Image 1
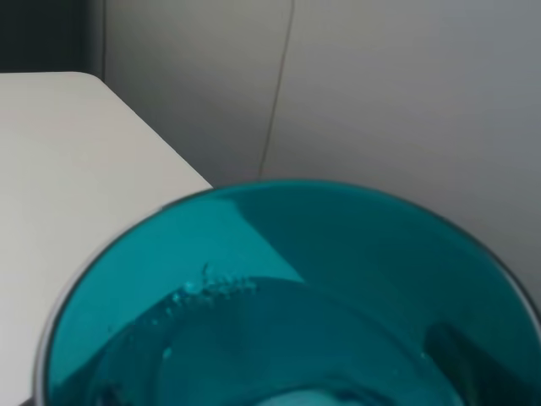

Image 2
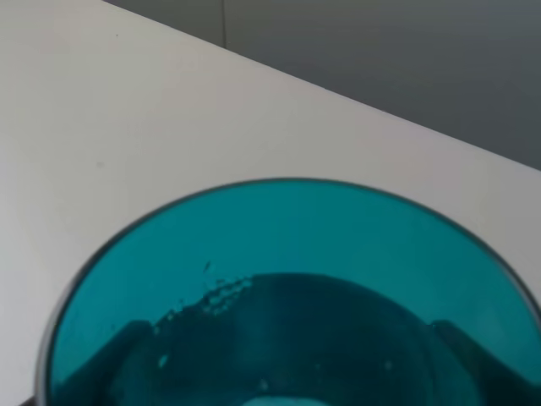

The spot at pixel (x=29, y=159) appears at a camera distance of three hundred sixteen millimetres.
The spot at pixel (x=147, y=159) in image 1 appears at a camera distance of four hundred eighty-five millimetres.
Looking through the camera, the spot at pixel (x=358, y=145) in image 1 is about four hundred eighty-three millimetres away.
